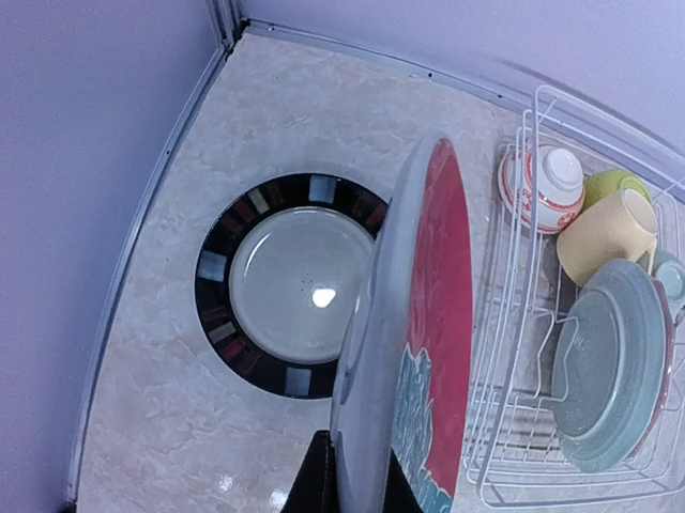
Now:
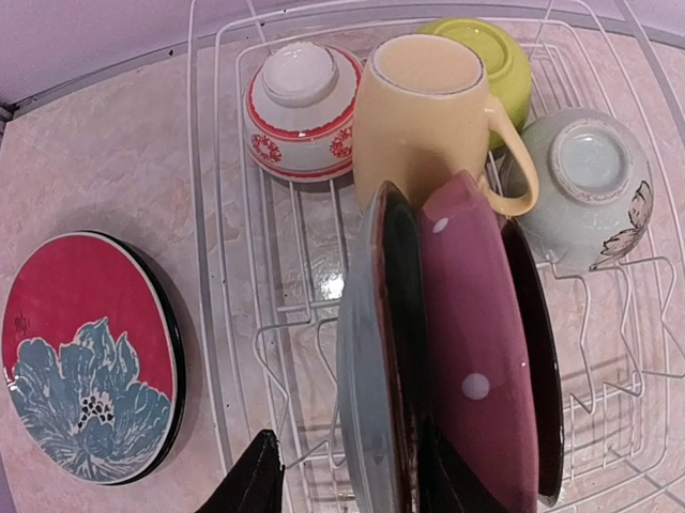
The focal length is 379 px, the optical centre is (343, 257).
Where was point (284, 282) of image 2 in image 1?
[490, 282]
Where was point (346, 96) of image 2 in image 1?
[577, 195]
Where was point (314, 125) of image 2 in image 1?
[561, 203]
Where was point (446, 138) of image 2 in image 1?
[636, 248]
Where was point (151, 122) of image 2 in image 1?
[418, 124]
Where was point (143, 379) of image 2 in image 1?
hidden
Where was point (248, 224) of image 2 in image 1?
[480, 236]
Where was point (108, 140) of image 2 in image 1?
[376, 116]
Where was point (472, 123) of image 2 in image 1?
[646, 246]
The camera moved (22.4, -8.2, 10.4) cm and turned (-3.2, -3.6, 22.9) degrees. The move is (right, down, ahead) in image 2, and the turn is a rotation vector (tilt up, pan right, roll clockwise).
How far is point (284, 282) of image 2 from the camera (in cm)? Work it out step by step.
In image 1: (490, 282)
Lens distortion: too large to triangulate
Depth by eye ≈ 28.1 cm
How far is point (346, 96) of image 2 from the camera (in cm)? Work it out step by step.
In image 1: (577, 195)
Lens distortion: too large to triangulate
Depth by eye ≈ 22.7 cm
